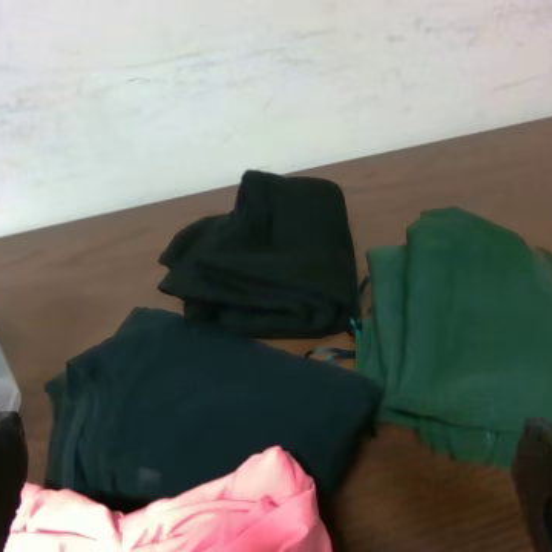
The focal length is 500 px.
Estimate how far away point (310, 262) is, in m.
0.357
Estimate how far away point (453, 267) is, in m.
0.287
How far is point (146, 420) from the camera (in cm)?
29.0
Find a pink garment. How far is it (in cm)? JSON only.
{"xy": [244, 512], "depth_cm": 20.6}
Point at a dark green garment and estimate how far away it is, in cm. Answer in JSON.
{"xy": [485, 351], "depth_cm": 26.2}
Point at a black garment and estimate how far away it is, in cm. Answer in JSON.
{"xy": [261, 276], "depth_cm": 34.3}
